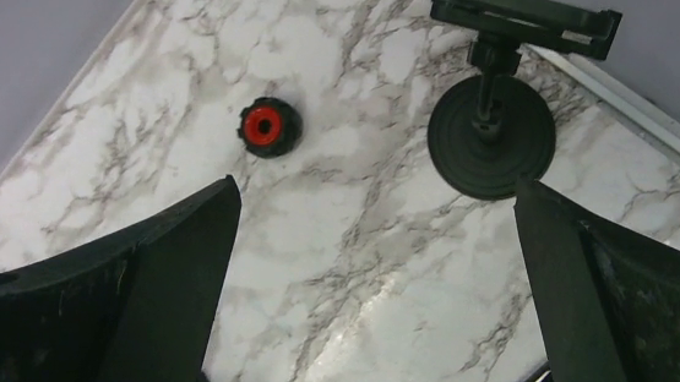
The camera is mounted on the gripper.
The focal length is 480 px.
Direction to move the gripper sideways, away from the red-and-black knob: right.
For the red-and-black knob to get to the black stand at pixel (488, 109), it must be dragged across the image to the right.
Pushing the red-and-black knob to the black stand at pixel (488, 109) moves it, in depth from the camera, closer
